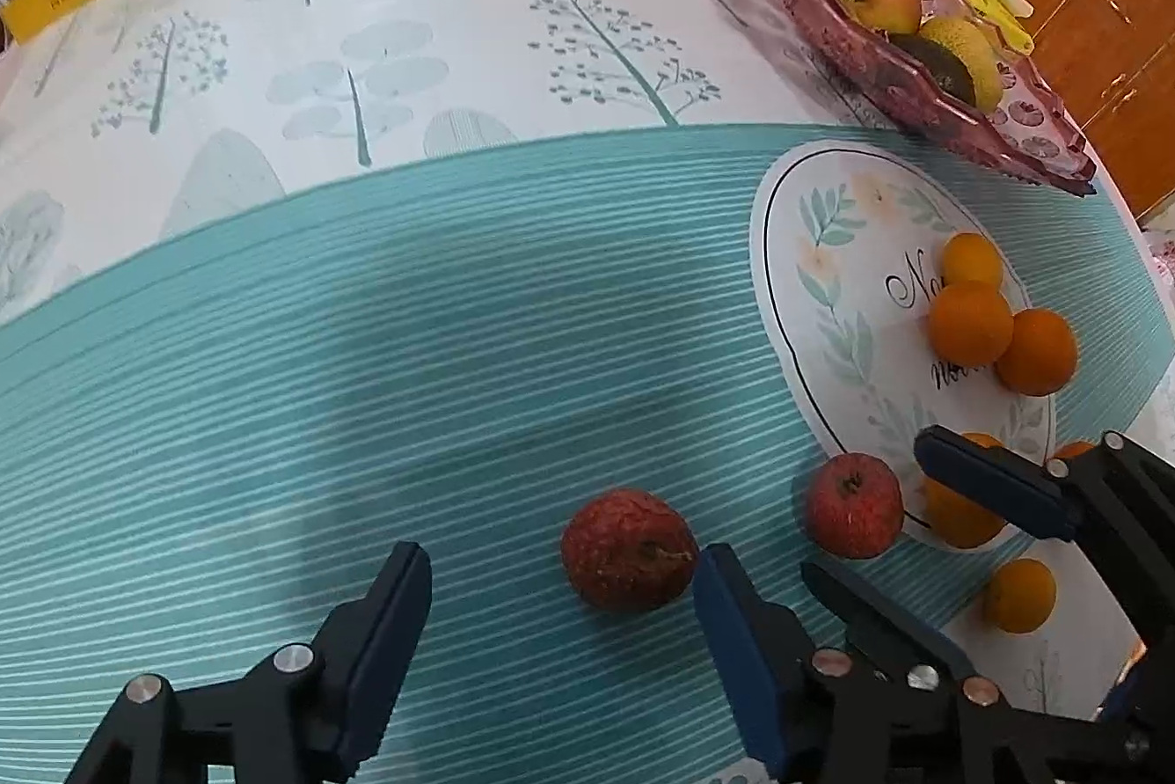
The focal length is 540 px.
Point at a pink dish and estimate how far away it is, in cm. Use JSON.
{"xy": [952, 125], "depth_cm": 16.8}
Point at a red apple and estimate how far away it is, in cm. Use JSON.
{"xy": [854, 494], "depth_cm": 13.8}
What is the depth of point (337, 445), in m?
0.149
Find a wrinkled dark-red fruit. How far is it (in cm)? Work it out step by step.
Location: (629, 550)
Edge pixels: (570, 580), (685, 523)
Size in the image = sqrt((685 - 570)**2 + (580 - 523)**2) = 128 px
True size ~ 3.2 cm
Distance = focal length * true size / size in the image = 540 * 3.2 / 128 = 13.5 cm
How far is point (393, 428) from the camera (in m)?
0.153
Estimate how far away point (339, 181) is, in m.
0.175
